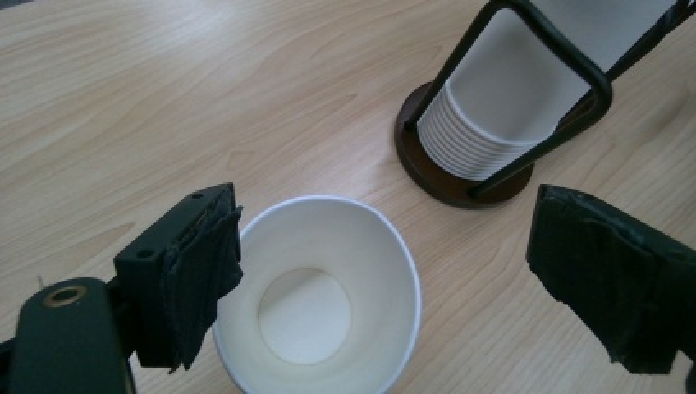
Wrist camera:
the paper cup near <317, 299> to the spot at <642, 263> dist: 17.0 cm
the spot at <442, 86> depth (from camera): 20.8 cm
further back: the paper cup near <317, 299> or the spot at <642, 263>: the paper cup near <317, 299>
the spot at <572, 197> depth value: 8.0 cm
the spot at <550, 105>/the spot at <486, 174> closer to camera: the spot at <550, 105>
